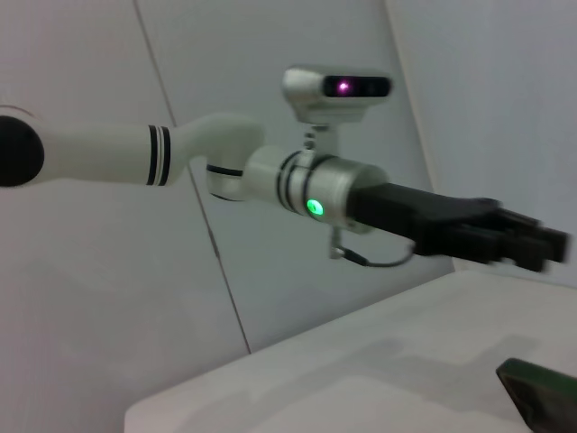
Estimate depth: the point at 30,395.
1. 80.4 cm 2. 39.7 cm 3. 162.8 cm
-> 1
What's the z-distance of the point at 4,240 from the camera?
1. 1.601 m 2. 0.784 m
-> 2
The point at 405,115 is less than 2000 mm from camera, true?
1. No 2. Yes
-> 2
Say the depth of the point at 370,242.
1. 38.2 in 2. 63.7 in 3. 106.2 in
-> 1
